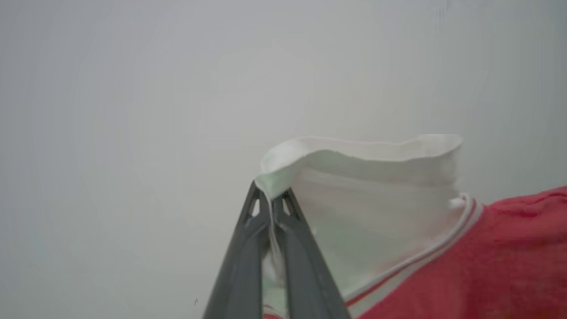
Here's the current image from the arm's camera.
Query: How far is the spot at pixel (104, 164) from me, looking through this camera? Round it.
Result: 0.38 m
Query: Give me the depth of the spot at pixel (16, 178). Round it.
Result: 0.36 m
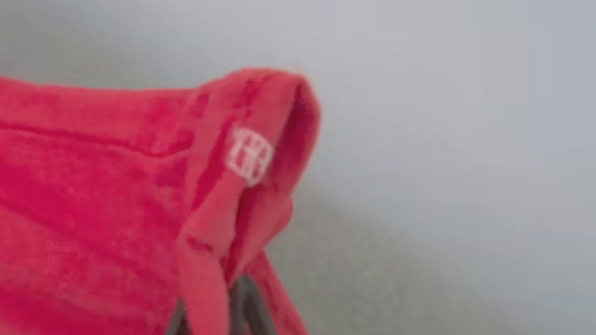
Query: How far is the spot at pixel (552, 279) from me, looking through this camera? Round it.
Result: 0.49 m
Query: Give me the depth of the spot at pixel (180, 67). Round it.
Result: 0.50 m
